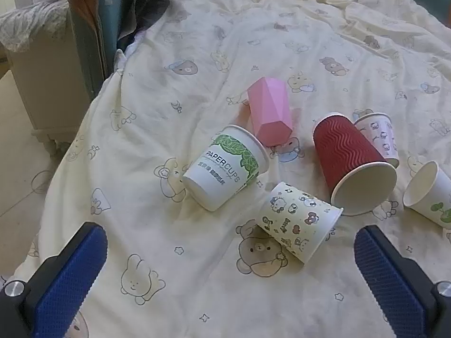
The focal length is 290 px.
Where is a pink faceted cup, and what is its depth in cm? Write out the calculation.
Position in the image: (270, 115)
Edge pixels: (250, 115), (289, 109)
Size in pixels = √((289 − 250)² + (115 − 109)²) = 39 px
Real size ≈ 5.8 cm
Distance = focal length × real size / size in pixels = 290 × 5.8 / 39 = 43.1 cm
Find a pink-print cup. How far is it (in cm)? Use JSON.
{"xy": [377, 137], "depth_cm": 37.2}
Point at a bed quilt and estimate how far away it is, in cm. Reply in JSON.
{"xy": [209, 313], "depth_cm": 23.3}
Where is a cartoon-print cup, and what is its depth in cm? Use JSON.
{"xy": [297, 220], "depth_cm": 26.6}
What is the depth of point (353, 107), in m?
0.499
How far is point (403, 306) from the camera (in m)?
0.065
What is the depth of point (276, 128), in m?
0.401
